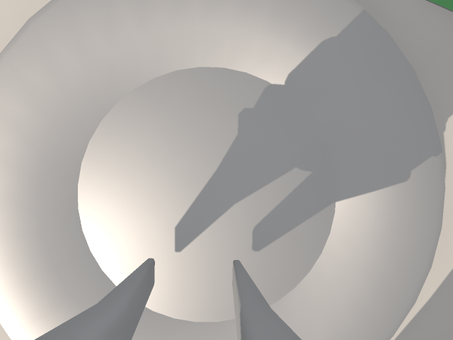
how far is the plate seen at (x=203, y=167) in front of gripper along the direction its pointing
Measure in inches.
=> The plate seen at (x=203, y=167) is 0.7 in ahead.
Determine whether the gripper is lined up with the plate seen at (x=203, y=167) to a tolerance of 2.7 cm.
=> No
